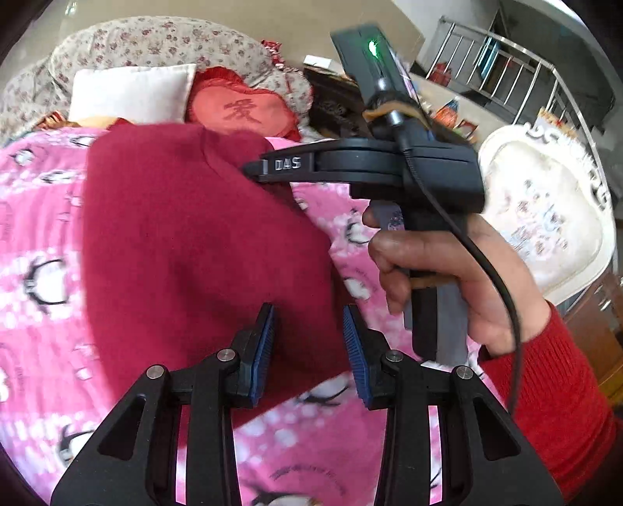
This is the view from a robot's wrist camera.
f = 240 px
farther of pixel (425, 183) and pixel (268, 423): pixel (268, 423)
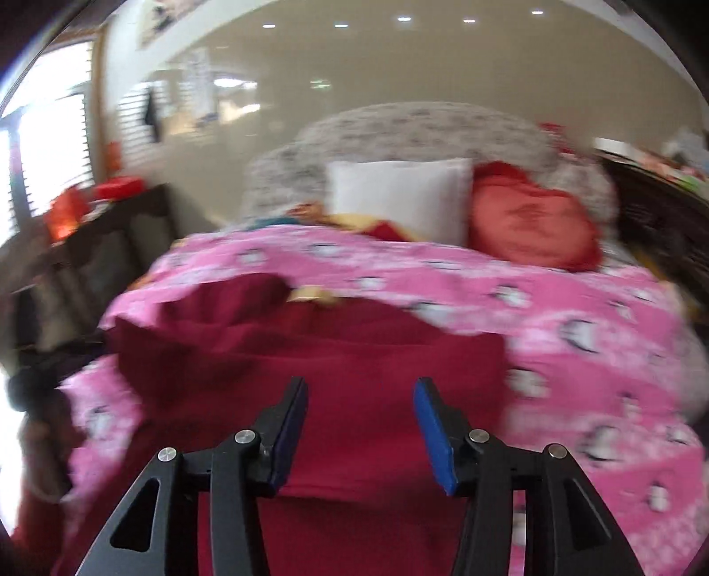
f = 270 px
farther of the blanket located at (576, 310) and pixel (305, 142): pixel (305, 142)
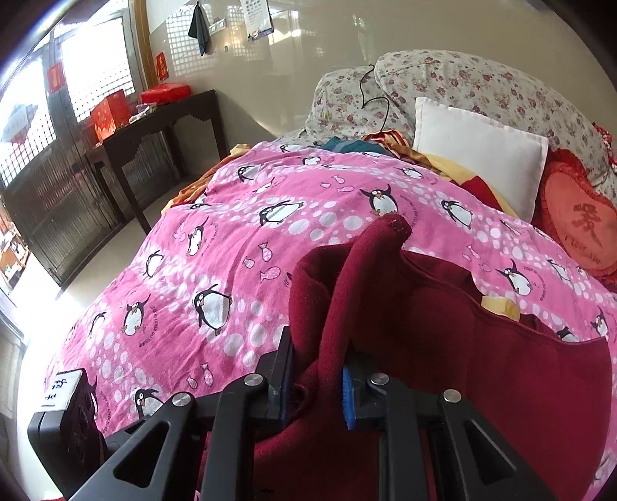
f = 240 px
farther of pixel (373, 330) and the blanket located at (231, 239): blanket located at (231, 239)
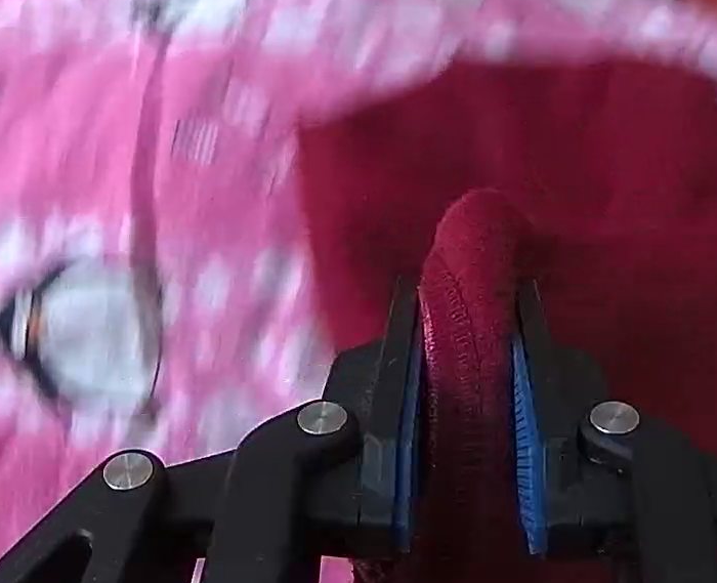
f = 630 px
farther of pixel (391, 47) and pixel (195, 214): pixel (391, 47)
